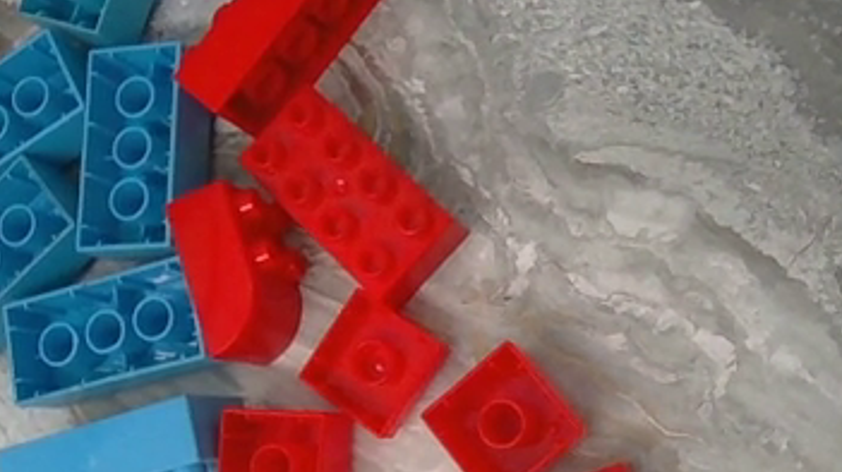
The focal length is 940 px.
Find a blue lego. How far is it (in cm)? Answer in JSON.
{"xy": [142, 125], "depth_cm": 28.1}
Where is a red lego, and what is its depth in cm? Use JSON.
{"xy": [298, 5], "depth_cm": 26.6}
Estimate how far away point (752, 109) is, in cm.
26.8
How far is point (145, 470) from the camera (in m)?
0.256
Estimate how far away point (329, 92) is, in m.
0.296
